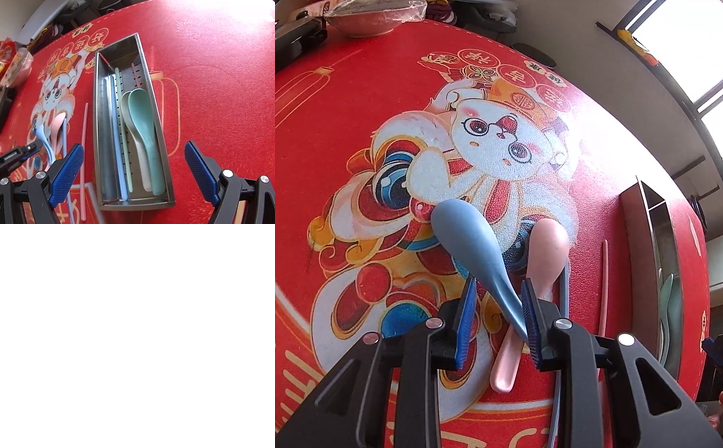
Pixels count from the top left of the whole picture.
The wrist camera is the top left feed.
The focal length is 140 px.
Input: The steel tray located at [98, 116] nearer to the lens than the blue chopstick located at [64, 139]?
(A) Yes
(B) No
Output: (A)
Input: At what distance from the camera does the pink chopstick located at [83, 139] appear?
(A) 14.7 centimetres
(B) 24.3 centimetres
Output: (B)
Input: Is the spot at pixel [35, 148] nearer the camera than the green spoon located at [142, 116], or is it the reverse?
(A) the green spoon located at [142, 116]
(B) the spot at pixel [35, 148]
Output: (A)
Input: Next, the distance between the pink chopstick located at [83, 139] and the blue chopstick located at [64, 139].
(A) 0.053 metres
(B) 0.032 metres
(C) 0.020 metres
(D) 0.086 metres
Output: (A)
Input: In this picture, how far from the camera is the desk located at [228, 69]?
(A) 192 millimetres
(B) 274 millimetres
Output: (A)
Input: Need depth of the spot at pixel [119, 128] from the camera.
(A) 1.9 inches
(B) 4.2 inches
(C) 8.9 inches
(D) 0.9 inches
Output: (C)
